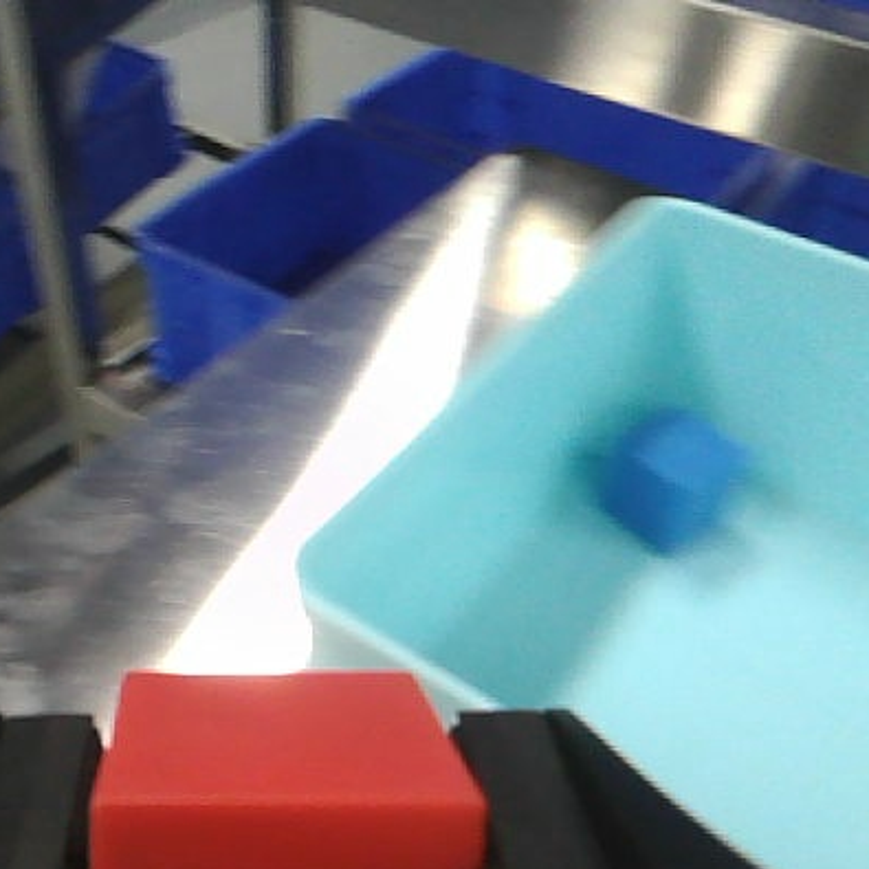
The breadth of the small blue block at <667, 478> is about 2 in.
In this image, the depth of the cyan tub at <843, 727> is roughly 14 in.
